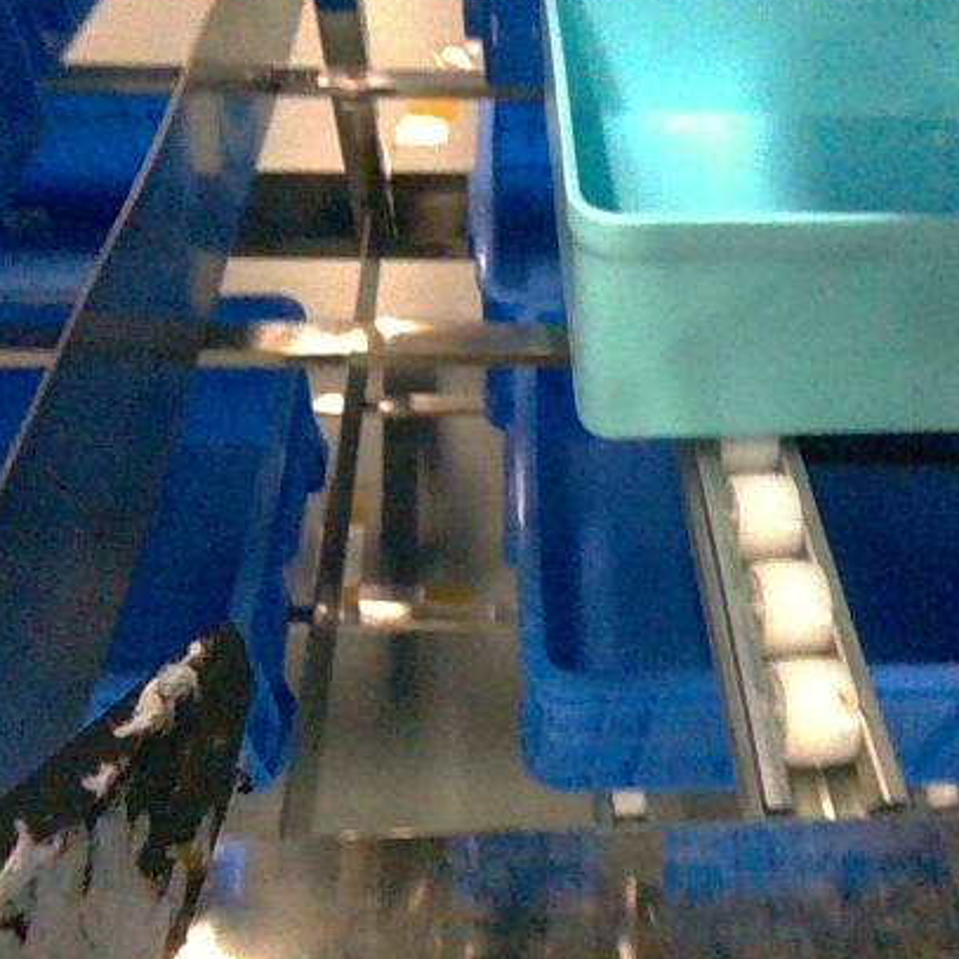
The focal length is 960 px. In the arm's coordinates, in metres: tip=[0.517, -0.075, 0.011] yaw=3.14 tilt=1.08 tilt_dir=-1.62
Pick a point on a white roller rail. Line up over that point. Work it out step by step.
White roller rail: at (783, 606)
Going straight down, the gripper lands at: (569, 856)
Error right in the picture ≈ 0.069 m
Error up in the picture ≈ 0.072 m
Picture right, in the arm's axes = (cos(yaw), sin(yaw)) = (cos(3.14), sin(3.14)) = (-1.000, 0.002)
Picture up, in the arm's axes = (-sin(yaw), cos(yaw)) = (-0.002, -1.000)
Move = error right × picture right + error up × picture up = 0.069 × (-1.000, 0.002) + 0.072 × (-0.002, -1.000) = (-0.069, -0.072) m
New position = tip + move = (0.517, -0.075) + (-0.069, -0.072) = (0.448, -0.147) m
Distance to move = √((-0.069)² + (-0.072)²) = 0.100 m
Lined up before moving (within 0.02 m)? 0.100 ≥ 0.02, so no
